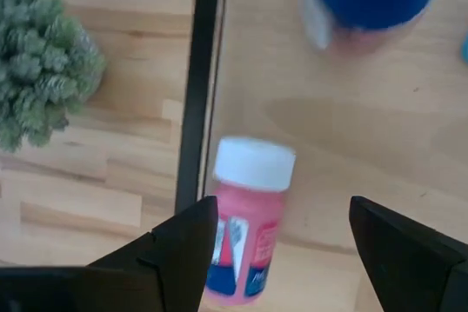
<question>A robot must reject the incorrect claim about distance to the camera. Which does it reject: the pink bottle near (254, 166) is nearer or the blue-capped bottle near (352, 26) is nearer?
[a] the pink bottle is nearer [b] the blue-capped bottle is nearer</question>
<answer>[a] the pink bottle is nearer</answer>
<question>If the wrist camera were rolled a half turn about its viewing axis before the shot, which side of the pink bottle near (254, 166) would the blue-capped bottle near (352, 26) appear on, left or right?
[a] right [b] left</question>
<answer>[b] left</answer>
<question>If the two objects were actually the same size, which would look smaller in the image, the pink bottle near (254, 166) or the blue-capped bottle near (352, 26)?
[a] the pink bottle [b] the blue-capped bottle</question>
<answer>[a] the pink bottle</answer>
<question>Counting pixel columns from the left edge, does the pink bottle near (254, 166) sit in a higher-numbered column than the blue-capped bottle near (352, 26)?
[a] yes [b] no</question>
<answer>[b] no</answer>
